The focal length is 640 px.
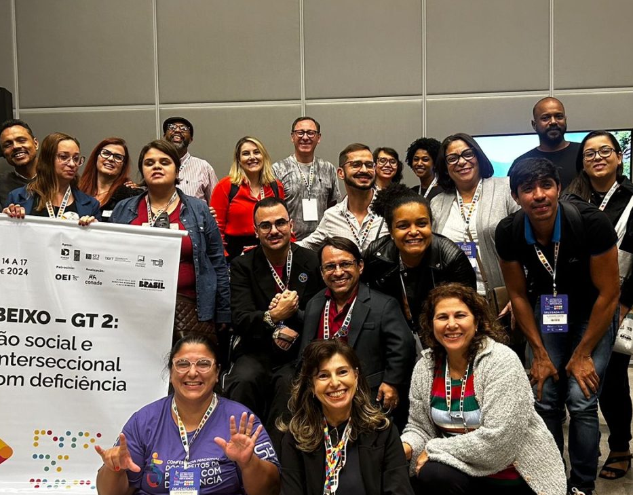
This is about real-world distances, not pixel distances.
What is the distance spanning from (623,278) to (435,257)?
37.8 inches

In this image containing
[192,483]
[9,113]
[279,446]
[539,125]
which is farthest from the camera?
[9,113]

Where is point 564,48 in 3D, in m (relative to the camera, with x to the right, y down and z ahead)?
(2.33, -1.87, 6.04)

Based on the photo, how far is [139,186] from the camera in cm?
421

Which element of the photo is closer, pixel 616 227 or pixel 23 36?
pixel 616 227

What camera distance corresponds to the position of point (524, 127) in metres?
6.14

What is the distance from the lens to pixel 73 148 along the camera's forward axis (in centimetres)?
343

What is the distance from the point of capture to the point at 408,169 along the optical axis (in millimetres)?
6286

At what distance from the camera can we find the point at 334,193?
4731 mm

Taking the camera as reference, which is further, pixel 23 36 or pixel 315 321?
pixel 23 36

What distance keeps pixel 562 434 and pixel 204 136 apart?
4593mm

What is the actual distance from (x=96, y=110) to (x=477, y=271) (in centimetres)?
465

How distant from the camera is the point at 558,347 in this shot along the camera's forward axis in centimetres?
292

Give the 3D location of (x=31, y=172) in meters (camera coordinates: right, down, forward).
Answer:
(-1.76, -0.47, 3.99)

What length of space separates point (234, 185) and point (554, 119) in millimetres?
2250

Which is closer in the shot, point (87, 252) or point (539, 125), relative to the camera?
point (87, 252)

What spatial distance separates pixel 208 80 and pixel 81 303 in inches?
153

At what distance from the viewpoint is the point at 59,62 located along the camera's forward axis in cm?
650

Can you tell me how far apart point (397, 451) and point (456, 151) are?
1.83 meters

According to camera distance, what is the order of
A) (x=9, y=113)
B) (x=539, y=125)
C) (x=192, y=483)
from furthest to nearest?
(x=9, y=113), (x=539, y=125), (x=192, y=483)

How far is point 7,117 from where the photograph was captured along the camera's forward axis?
5891 millimetres

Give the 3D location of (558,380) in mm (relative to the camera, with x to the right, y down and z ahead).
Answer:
(1088, 597, 2881)

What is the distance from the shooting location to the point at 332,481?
2.24m
